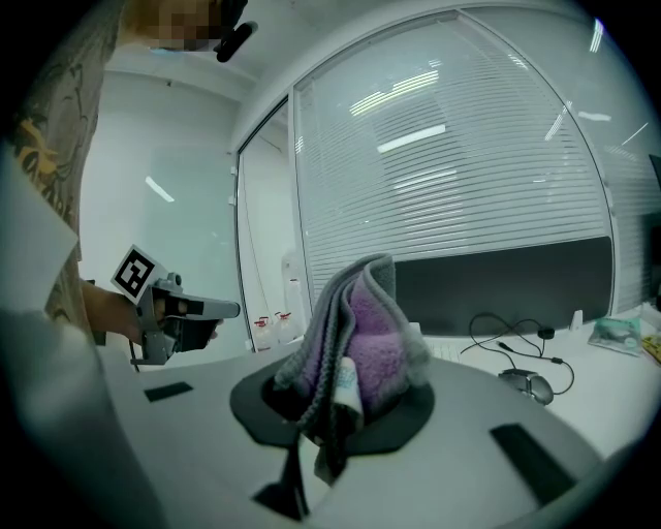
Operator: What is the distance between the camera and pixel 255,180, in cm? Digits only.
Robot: 178.9
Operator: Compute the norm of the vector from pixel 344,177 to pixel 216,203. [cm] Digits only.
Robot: 132.1
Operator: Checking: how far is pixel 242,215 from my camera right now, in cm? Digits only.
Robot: 154.5
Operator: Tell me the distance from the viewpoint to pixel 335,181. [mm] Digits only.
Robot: 639
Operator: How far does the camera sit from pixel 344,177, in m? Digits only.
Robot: 0.611
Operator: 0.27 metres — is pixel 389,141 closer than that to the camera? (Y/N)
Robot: N
